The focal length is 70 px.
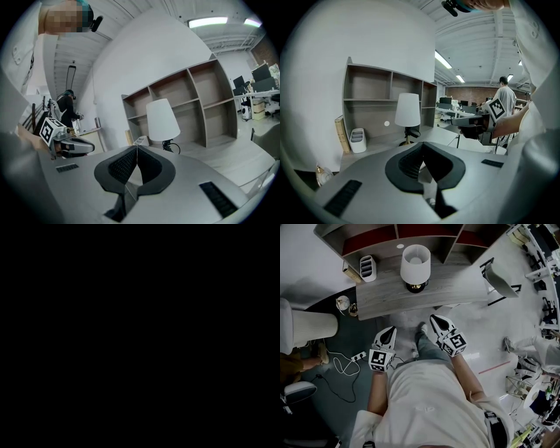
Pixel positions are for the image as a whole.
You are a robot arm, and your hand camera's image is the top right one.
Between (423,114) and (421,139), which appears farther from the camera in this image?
(423,114)

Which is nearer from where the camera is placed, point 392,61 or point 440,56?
point 392,61

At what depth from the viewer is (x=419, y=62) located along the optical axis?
72.1cm

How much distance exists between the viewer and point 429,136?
0.65 m

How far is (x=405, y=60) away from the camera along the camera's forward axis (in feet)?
1.96

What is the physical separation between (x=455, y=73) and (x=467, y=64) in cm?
107.6

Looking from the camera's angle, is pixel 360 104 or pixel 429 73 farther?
pixel 429 73

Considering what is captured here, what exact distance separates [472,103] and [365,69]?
4127mm

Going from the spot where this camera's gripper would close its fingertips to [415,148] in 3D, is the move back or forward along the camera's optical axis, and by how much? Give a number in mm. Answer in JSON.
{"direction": "back", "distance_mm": 22}

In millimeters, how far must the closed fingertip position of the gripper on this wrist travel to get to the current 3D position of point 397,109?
282

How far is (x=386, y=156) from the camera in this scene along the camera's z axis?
0.06 meters

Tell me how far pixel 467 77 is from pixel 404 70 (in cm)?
507.1

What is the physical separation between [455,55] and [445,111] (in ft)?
7.93

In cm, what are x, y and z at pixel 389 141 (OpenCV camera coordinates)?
(-26.2, 25.6, 49.3)

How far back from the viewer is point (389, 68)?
1.698 ft

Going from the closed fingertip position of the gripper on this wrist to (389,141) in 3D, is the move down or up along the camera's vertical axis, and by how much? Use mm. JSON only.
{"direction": "down", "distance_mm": 202}

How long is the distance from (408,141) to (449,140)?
0.40 metres

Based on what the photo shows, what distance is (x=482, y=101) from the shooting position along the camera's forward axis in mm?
3992

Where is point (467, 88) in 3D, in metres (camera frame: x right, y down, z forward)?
(3.753, -1.826, 4.479)

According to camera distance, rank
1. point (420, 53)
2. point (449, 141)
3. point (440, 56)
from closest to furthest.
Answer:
1. point (449, 141)
2. point (420, 53)
3. point (440, 56)

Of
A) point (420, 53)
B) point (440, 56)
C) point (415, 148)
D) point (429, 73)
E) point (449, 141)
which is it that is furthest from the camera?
point (440, 56)

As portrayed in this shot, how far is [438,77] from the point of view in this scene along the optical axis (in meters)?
4.12

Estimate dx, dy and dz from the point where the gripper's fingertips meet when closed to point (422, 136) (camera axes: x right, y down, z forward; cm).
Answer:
(0.7, 19.8, 53.0)

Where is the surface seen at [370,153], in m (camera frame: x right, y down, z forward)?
(-0.333, 0.280, 0.333)

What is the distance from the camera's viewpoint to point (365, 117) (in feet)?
1.48

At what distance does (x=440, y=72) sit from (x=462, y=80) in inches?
60.72

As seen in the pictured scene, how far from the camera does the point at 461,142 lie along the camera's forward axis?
1653mm
